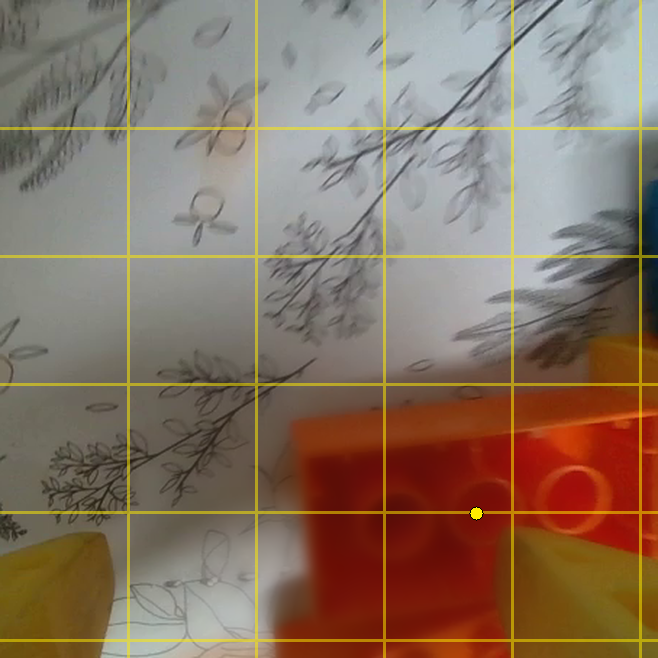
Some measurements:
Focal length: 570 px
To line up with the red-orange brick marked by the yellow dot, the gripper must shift right.
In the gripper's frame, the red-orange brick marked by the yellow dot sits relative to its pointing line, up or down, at 0.2cm up.
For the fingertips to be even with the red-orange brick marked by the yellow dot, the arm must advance 0.8cm.
